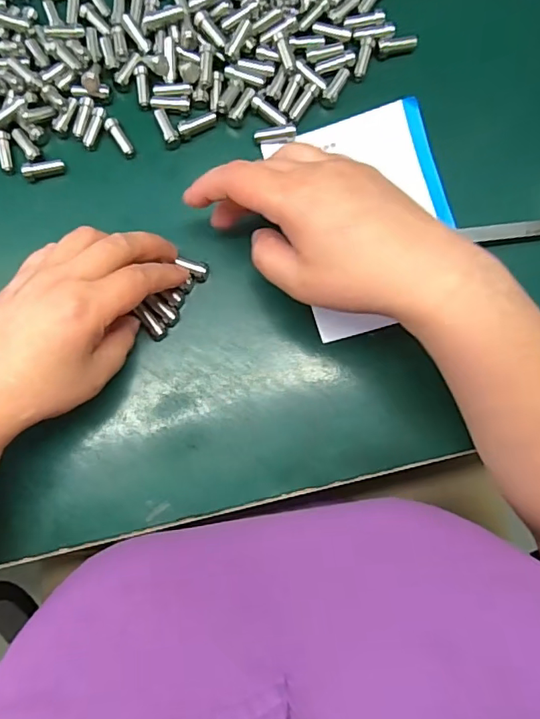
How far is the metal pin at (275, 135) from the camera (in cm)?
33.9
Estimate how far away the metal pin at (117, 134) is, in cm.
34.3
